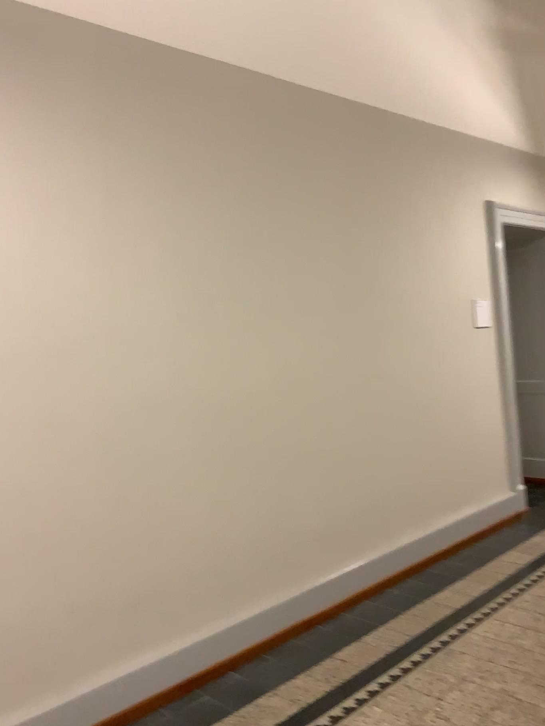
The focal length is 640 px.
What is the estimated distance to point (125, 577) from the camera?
279 cm

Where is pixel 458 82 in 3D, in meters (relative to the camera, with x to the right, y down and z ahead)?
(1.41, -2.13, 4.79)

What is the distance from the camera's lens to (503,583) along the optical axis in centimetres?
377

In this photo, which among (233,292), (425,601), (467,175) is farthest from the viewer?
(467,175)

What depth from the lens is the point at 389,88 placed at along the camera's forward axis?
4.27 m

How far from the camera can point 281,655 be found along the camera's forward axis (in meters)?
3.13

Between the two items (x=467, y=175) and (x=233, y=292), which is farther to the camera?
(x=467, y=175)

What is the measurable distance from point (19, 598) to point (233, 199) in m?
2.08

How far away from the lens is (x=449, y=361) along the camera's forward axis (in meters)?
4.64

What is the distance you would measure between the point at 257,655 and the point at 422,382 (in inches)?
82.9

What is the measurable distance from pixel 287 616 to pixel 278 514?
1.73 feet

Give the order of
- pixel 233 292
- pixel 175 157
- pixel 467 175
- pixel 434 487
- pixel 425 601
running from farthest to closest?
1. pixel 467 175
2. pixel 434 487
3. pixel 425 601
4. pixel 233 292
5. pixel 175 157

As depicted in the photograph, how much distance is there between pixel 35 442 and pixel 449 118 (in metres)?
3.82

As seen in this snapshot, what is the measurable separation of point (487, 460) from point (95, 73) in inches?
151

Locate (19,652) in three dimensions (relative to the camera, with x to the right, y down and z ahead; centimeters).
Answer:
(-97, 111, 246)

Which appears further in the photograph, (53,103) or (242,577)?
(242,577)

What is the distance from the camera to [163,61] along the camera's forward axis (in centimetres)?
303

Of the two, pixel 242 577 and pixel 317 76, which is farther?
pixel 317 76

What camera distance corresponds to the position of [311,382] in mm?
3642

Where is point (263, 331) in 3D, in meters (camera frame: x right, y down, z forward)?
(-0.05, -0.17, 3.41)

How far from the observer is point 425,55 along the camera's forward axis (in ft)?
15.0

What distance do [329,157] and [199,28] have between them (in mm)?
1058

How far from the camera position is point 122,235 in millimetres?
2836
